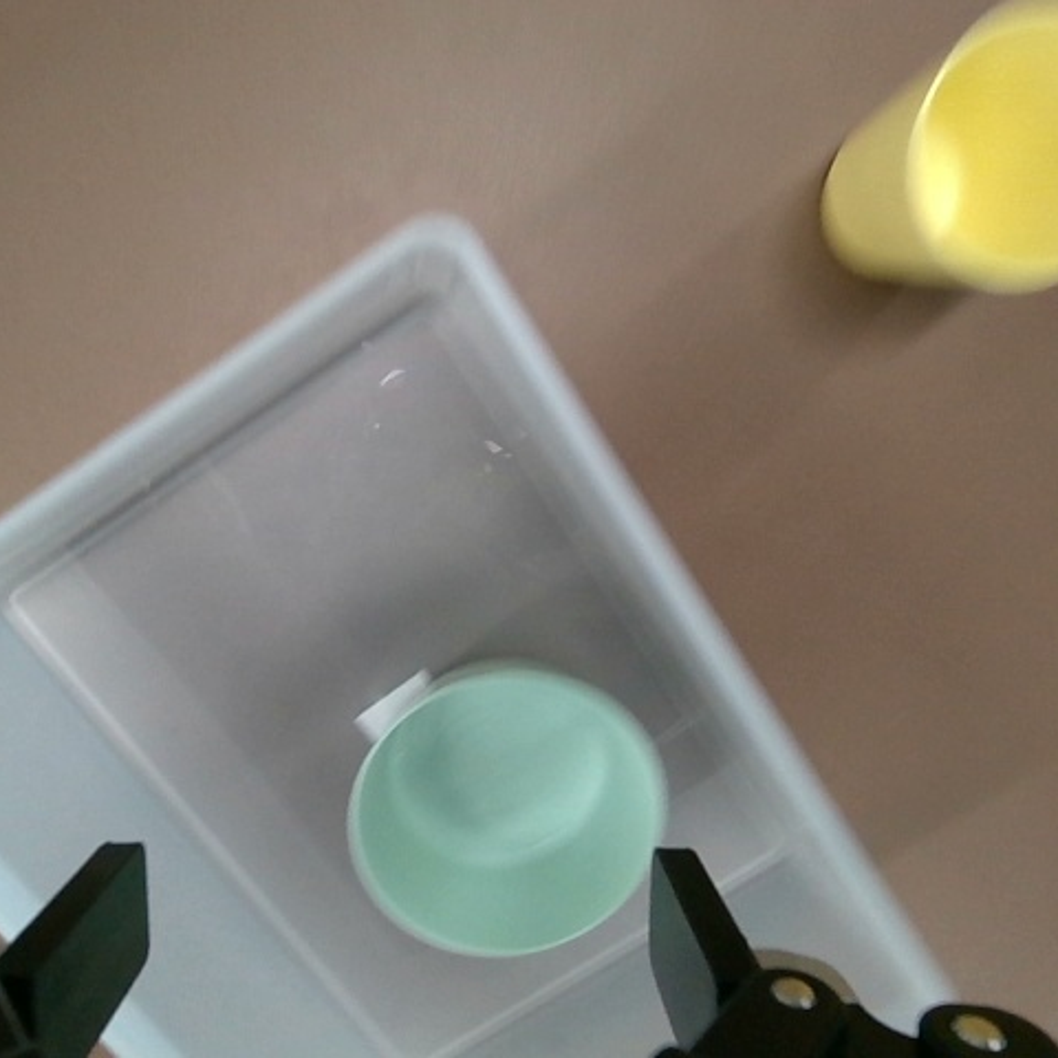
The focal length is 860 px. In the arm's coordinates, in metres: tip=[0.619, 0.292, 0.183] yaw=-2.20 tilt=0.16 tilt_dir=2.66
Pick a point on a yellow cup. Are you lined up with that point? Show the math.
Yellow cup: pixel (995, 177)
Where the gripper would land: (419, 579)
Offset right in the picture: about 0.212 m
Offset up in the picture: about 0.148 m
Picture right, in the arm's axes = (cos(yaw), sin(yaw)) = (cos(-2.20), sin(-2.20)) = (-0.589, -0.808)
Picture up, in the arm's axes = (-sin(yaw), cos(yaw)) = (0.808, -0.589)
Move = offset right * picture right + offset up * picture up = 0.212 * (-0.589, -0.808) + 0.148 * (0.808, -0.589) = (-0.005, -0.258) m
Goal = tip + move = (0.619, 0.292) + (-0.005, -0.258) = (0.614, 0.034) m
Length of the move = sqrt((-0.005)^2 + (-0.258)^2) = 0.258 m
Lined up (within 0.02 m)? 0.258 >= 0.02, so no
